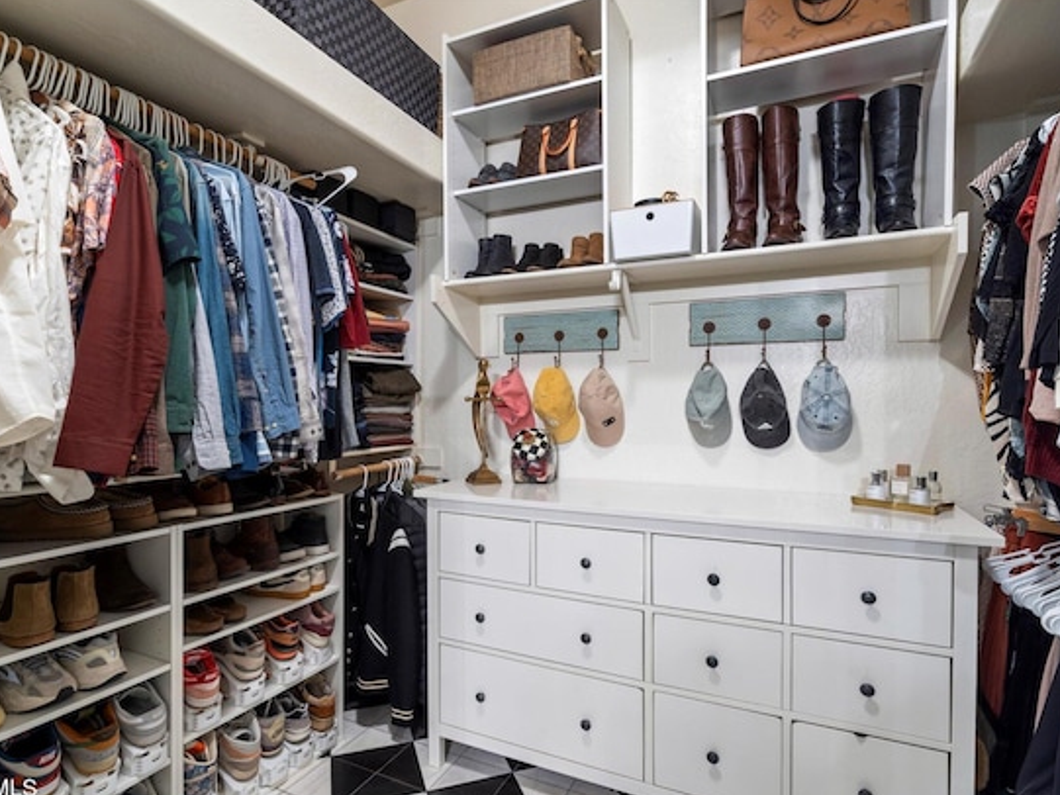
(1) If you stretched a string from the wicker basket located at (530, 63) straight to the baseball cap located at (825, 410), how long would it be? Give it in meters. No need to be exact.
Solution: About 1.4 m.
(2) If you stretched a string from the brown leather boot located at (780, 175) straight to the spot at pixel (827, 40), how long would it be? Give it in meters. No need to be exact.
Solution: About 0.4 m.
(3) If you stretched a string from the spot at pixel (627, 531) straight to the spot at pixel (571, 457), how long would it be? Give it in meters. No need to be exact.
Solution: About 0.6 m.
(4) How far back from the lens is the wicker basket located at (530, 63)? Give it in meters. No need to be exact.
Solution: Estimated at 2.2 m.
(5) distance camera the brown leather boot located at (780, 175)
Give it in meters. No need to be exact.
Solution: Estimated at 2.0 m.
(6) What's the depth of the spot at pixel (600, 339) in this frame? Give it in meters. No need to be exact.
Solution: 2.4 m.
